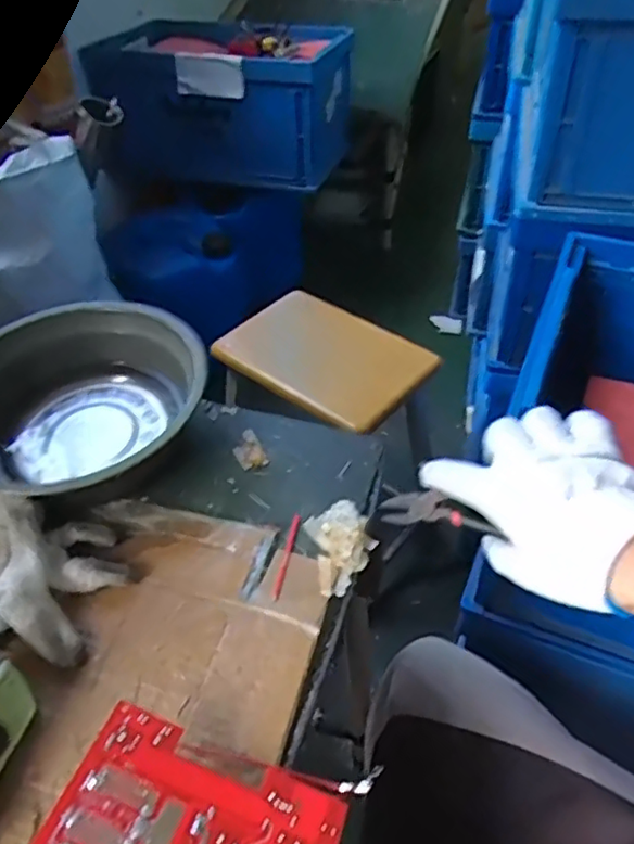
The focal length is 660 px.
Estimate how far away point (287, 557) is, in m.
0.442
